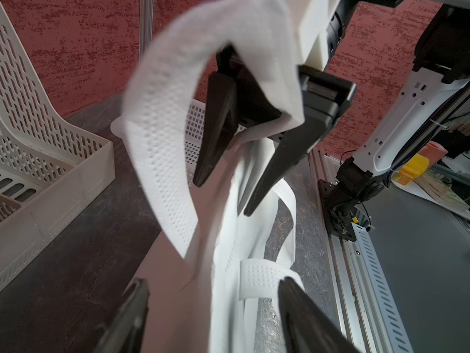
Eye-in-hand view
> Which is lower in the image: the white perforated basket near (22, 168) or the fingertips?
The fingertips are lower in the image.
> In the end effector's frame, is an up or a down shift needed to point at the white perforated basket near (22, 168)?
It's down in the gripper's frame.
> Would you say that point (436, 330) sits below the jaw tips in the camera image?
Yes.
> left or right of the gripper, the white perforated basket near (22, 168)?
The answer is left.
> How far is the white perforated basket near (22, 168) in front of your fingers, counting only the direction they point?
I'd say 25.0 centimetres.
